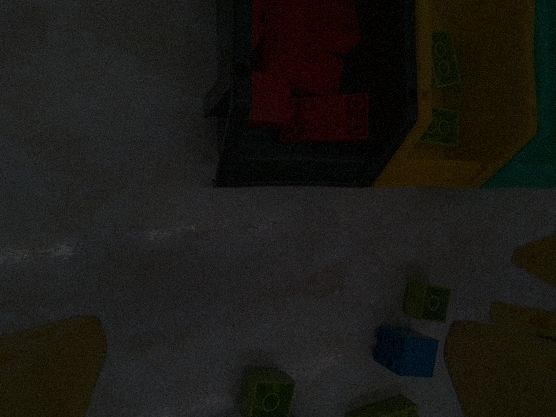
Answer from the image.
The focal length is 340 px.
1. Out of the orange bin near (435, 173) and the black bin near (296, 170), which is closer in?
black bin
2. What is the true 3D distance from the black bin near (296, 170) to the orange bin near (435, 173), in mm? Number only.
126
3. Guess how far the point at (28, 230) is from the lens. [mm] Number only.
203
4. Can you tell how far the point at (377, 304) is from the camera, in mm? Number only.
303
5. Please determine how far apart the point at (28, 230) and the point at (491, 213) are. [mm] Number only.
412
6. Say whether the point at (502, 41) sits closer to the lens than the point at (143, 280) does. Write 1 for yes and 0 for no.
0
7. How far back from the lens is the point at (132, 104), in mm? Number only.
224
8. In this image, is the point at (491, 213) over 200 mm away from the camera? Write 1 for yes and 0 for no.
1
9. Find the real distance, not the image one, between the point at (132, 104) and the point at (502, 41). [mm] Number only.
293
